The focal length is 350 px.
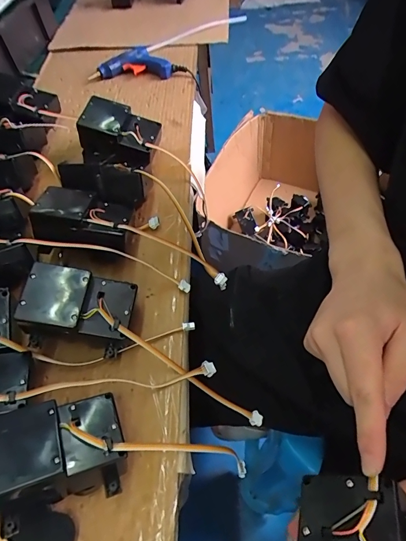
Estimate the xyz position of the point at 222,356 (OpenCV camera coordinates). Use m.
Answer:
(0.027, 0.117, 0.484)

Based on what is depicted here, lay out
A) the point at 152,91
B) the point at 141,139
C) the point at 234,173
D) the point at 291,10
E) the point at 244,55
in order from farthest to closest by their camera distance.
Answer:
the point at 291,10 → the point at 244,55 → the point at 234,173 → the point at 152,91 → the point at 141,139

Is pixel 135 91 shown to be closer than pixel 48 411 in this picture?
No

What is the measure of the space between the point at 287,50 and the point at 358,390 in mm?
2010

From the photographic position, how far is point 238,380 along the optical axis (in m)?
0.49

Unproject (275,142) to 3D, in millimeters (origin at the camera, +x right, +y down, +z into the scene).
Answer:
(259, -456, 1264)

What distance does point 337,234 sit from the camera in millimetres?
339

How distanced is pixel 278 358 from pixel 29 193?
0.41 m

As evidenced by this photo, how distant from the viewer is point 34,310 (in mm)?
321

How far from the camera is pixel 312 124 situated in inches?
46.27

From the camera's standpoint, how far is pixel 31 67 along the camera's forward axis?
0.68 metres

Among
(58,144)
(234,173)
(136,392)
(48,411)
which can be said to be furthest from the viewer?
(234,173)

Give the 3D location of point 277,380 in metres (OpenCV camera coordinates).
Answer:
(0.104, 0.152, 0.492)

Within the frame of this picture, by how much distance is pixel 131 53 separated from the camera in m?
0.64

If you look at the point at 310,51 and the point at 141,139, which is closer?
the point at 141,139

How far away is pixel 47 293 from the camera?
0.33 meters

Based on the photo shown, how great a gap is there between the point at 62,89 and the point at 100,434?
59.4 cm

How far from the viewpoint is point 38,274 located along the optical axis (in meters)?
0.34

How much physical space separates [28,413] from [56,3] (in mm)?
847

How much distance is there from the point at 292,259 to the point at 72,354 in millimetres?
682

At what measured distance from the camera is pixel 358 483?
0.22m

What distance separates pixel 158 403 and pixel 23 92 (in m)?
0.50

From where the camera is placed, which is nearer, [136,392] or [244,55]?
[136,392]
